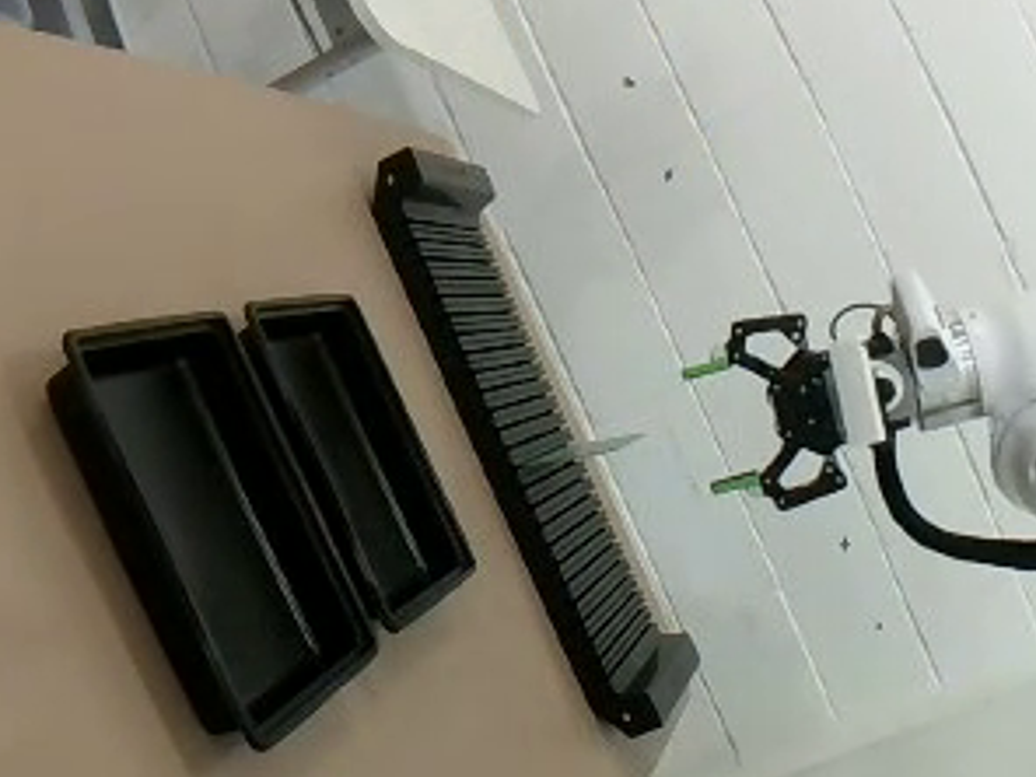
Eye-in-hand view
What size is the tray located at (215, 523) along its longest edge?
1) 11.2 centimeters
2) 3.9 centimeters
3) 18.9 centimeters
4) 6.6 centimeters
3)
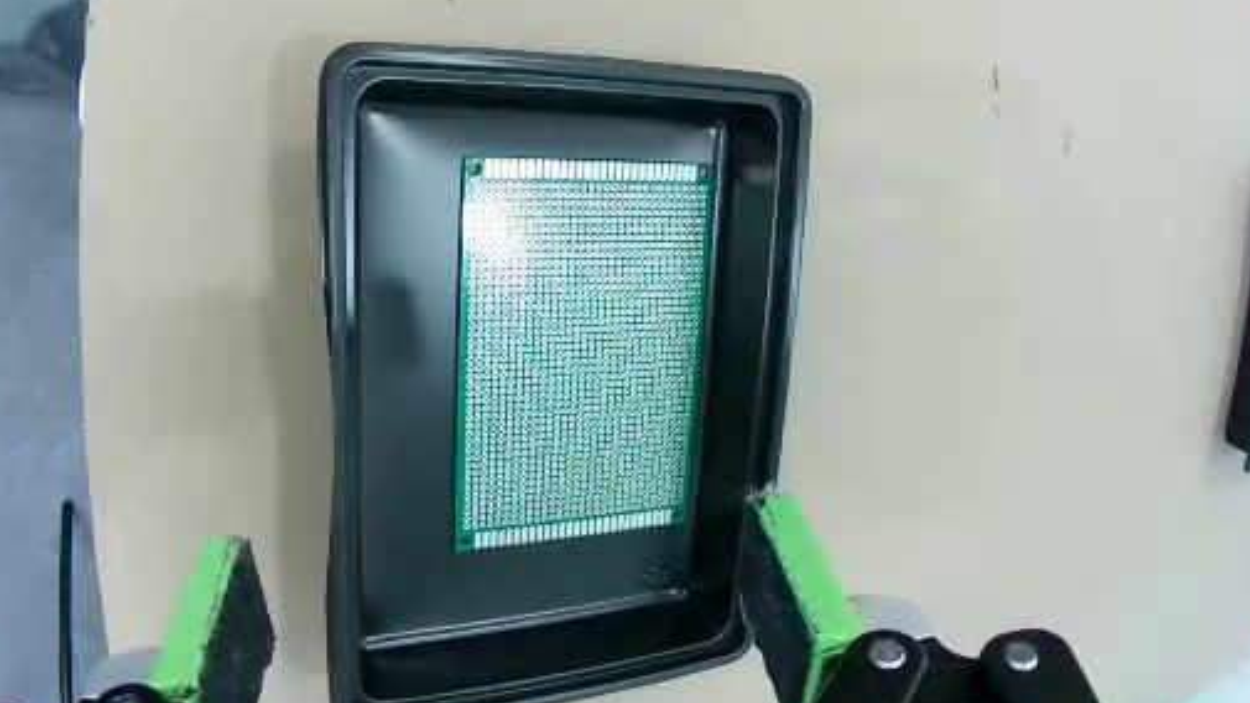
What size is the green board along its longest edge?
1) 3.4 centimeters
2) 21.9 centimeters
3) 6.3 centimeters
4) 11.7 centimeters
4)
